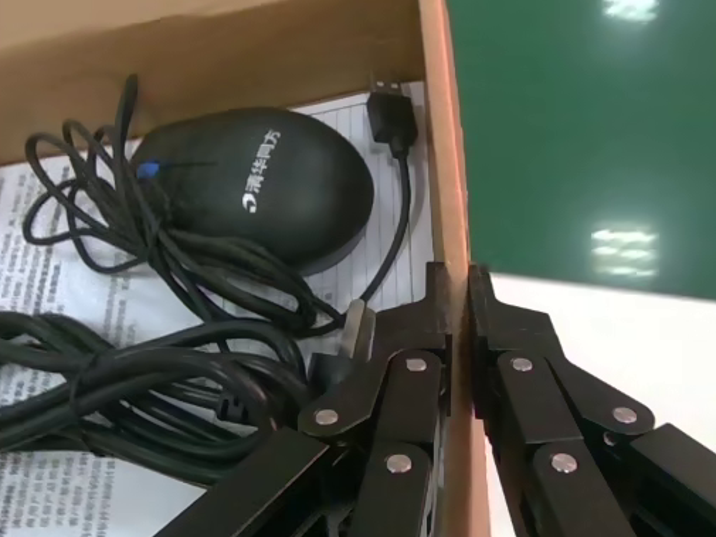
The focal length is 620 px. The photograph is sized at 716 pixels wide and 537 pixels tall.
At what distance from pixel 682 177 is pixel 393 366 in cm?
35.3

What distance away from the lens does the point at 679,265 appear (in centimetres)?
36.8

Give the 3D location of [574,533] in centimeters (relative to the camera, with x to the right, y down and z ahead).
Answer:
(2.6, 3.2, 7.2)

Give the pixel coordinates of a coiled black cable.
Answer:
(88, 387)

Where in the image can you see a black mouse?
(253, 191)

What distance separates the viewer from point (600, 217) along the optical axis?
0.391 meters

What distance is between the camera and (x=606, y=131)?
0.415 metres

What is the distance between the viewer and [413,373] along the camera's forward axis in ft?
0.363

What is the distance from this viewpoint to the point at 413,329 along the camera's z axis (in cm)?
12.7

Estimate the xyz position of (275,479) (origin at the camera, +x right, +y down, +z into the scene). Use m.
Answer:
(-0.011, 0.030, 0.088)

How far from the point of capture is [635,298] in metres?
0.366

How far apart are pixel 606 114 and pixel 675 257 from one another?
0.116m

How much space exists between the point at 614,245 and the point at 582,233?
0.073 feet

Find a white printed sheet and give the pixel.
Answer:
[47,285]

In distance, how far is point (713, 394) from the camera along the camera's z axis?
0.335 metres

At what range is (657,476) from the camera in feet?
0.273
